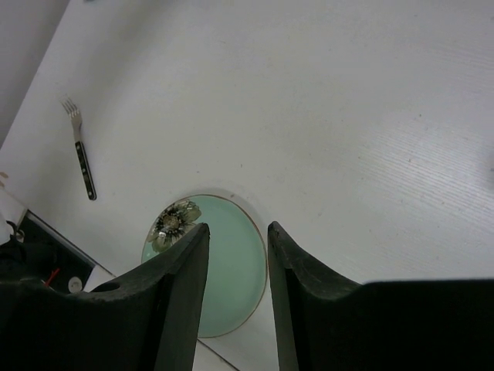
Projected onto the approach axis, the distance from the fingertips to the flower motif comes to 0.17 metres.
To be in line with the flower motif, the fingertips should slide 0.11 metres to the left.
